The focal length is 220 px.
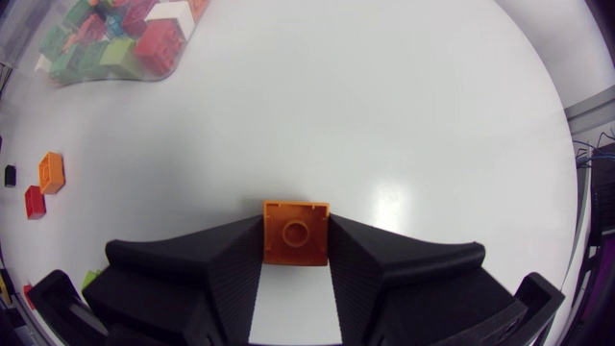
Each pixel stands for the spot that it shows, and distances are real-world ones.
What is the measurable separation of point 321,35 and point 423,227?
164 mm

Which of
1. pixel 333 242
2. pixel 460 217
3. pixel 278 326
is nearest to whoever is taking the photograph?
pixel 333 242

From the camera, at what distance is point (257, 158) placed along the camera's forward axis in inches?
5.23

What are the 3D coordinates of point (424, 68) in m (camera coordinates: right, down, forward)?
(0.109, -0.081, 0.155)

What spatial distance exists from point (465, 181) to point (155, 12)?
27.9cm

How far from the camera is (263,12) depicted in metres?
0.154

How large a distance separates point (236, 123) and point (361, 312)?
0.124 metres

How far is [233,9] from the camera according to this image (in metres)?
0.153

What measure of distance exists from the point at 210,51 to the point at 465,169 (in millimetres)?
225

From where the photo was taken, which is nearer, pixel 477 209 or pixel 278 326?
pixel 278 326

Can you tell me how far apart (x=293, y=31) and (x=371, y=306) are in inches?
6.99

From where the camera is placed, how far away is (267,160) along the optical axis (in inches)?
5.23

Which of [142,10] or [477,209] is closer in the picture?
[142,10]

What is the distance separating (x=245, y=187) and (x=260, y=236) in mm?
43

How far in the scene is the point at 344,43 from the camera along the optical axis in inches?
5.99

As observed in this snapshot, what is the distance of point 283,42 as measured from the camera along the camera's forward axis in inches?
5.86

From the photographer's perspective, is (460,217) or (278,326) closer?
(278,326)

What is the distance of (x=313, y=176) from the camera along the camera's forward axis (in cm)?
13.3

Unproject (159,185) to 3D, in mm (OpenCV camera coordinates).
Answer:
(-94, 16, 125)

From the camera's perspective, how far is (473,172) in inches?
5.59

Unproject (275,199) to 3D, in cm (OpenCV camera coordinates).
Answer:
(-1.4, 2.2, 12.9)

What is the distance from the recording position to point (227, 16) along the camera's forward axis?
0.151 meters

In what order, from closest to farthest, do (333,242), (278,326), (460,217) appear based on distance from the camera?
(333,242) < (278,326) < (460,217)
